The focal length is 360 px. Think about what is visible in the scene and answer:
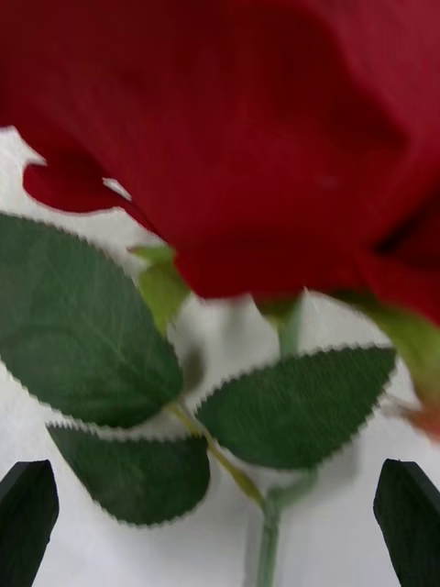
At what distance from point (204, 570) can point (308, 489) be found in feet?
0.169

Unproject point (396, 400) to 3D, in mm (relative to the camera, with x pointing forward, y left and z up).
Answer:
(115, -57, -34)

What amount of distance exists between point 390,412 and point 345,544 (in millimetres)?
53

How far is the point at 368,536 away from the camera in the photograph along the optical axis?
125mm

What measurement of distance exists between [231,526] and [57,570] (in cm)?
7.1

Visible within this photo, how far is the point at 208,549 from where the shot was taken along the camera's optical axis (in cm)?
13.0

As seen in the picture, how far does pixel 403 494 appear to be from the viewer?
0.085 metres

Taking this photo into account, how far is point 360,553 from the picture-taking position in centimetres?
12.7

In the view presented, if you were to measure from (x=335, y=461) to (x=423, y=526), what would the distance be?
0.135 ft

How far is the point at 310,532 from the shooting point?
0.126 metres

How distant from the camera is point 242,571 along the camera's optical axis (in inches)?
5.19

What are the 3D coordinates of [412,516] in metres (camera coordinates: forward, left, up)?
(0.082, -0.045, -0.052)

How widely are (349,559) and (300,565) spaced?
18 mm

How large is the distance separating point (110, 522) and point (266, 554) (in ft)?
0.191

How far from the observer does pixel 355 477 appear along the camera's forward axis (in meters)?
0.121

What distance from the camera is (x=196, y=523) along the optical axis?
5.07 inches

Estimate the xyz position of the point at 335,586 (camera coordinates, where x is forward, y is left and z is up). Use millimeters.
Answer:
(131, -43, -108)

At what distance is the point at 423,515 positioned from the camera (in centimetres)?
7.9
